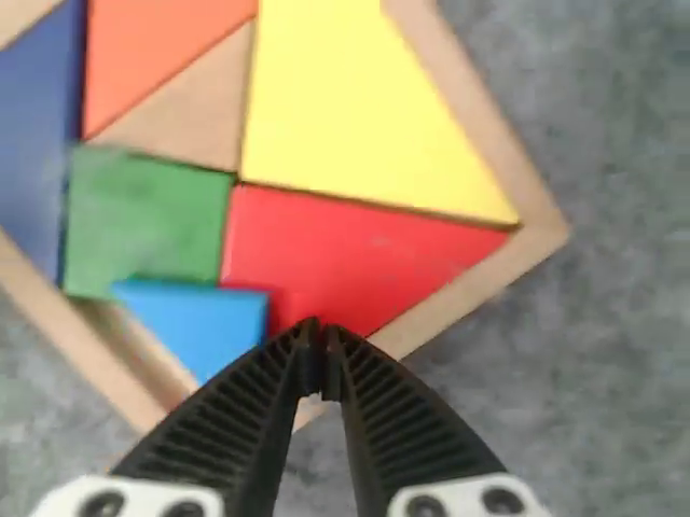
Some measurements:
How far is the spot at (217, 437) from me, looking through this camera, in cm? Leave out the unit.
9
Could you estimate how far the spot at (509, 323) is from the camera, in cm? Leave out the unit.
14
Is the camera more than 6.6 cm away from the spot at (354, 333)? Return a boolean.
True
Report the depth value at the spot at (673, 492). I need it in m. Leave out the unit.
0.15
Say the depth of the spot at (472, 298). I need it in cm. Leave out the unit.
12
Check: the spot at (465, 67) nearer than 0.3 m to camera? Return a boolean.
True
